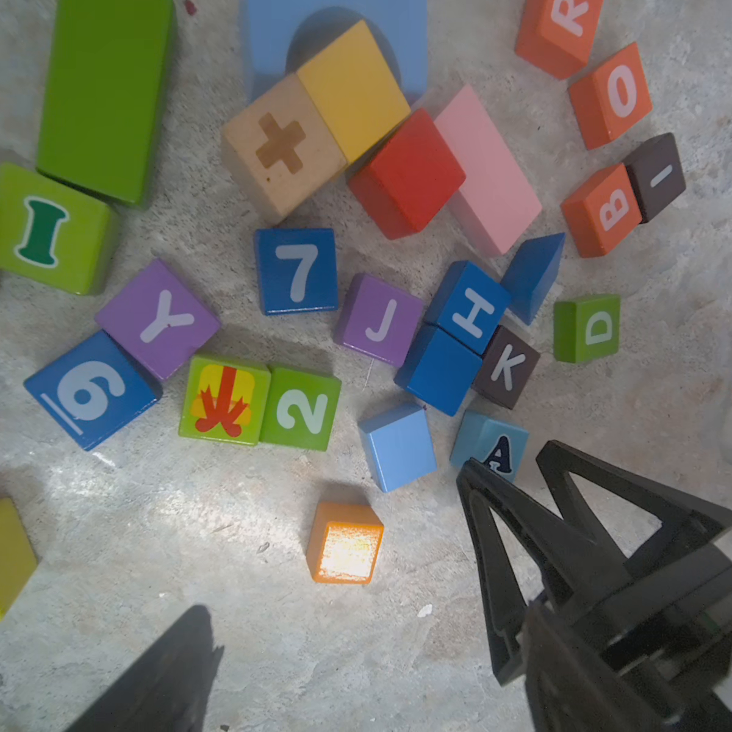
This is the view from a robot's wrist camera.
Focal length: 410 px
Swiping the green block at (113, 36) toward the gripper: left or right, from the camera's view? right
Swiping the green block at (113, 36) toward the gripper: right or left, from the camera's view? right
